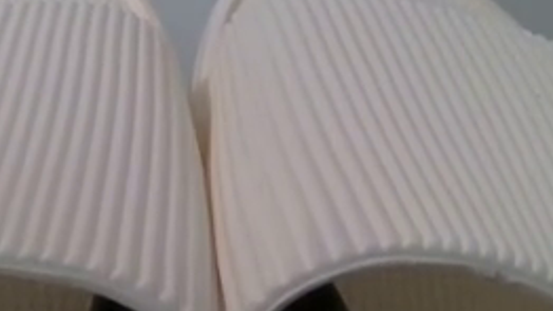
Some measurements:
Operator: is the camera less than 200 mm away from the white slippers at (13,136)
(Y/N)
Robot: Y.
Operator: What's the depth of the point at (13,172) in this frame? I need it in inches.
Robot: Estimated at 3.9 in.
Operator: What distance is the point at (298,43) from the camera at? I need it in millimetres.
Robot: It's roughly 143 mm from the lens.
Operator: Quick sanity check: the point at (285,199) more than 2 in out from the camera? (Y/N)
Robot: Y.
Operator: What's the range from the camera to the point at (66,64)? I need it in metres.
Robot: Roughly 0.126 m.
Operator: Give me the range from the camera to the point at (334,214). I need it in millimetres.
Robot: Roughly 99 mm from the viewpoint.
